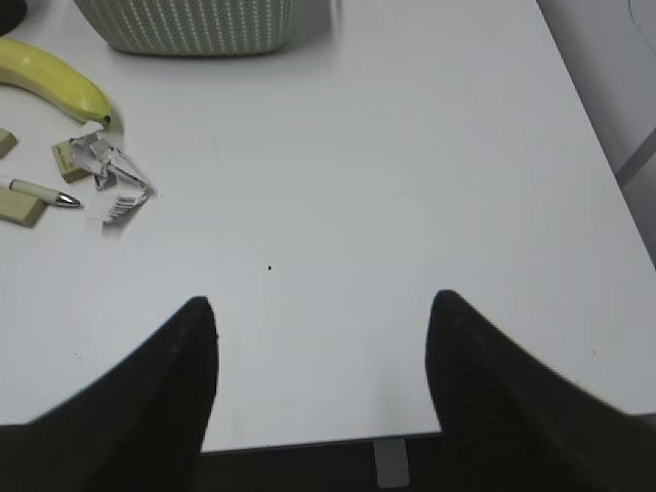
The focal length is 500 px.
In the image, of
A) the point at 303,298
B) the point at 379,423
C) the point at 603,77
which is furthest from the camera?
the point at 603,77

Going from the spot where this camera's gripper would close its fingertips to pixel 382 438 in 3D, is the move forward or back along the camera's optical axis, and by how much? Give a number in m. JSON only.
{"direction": "forward", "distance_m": 0.185}

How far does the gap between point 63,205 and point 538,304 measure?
0.354m

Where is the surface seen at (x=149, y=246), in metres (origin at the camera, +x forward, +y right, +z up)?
(0.367, -0.132, -0.014)

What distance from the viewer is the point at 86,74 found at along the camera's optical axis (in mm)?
454

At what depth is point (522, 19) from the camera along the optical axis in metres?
0.494

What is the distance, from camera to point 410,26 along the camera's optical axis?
489 mm

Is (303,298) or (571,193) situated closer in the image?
(303,298)

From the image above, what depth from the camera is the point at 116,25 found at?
0.429 m

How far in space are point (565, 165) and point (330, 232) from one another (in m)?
0.199

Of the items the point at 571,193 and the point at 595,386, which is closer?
the point at 595,386

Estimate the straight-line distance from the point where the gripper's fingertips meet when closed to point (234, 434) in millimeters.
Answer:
217

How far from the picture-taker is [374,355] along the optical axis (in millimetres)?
329

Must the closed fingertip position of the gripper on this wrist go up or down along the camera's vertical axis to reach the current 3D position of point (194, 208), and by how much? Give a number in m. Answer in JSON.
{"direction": "up", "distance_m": 0.040}

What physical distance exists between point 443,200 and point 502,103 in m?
0.119

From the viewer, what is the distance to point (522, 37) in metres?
0.482

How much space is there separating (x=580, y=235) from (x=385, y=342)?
0.559 ft

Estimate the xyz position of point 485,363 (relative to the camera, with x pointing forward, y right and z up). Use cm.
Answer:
(8.8, 2.7, -2.4)

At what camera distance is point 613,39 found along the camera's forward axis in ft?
1.413

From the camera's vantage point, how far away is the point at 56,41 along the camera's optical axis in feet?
1.553

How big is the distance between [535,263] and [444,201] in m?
0.080

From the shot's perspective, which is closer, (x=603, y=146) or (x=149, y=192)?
(x=149, y=192)

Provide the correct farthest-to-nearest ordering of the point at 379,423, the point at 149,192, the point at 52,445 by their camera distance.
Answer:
the point at 149,192 > the point at 379,423 > the point at 52,445

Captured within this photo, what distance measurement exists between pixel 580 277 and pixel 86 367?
33.9 centimetres

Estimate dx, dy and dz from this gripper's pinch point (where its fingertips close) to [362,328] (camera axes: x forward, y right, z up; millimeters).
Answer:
(217, 22, -42)

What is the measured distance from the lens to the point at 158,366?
0.281 feet

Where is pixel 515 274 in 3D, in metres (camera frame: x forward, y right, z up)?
(0.360, 0.131, -0.033)
